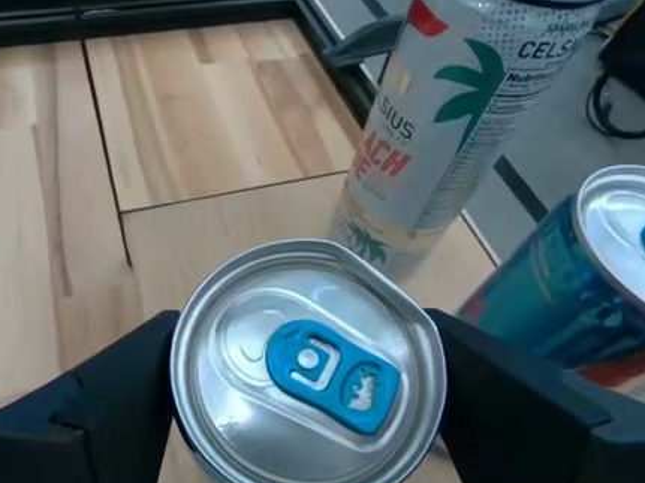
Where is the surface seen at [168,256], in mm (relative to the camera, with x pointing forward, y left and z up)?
(250, 82, -8)

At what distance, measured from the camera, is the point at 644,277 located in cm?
12.5

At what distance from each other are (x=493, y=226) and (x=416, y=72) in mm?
1442

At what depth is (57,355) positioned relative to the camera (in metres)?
0.250

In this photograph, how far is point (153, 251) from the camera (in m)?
0.250

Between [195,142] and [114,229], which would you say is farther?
[195,142]

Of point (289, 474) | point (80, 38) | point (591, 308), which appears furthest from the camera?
point (80, 38)

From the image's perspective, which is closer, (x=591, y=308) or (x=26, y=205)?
(x=591, y=308)

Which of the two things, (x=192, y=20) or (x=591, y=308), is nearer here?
(x=591, y=308)

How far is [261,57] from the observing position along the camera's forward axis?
17.27 inches

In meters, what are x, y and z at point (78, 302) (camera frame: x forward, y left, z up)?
(0.270, 0.144, -0.036)

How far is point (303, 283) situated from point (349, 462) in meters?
0.036

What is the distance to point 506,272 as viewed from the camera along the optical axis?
16.0cm

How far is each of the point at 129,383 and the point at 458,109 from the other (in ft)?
0.482

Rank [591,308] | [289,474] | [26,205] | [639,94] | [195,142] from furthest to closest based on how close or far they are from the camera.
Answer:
[639,94] → [195,142] → [26,205] → [591,308] → [289,474]

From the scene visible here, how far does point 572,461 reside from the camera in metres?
0.066

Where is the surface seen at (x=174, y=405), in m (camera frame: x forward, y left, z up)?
(0.084, 0.027, -0.030)

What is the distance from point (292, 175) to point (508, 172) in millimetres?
1481

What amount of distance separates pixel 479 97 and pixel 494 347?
0.356 ft

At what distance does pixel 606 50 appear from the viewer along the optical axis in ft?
6.825

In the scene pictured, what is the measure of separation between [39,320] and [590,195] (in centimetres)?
26.8

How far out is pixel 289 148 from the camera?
0.378m

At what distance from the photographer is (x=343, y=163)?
15.01 inches
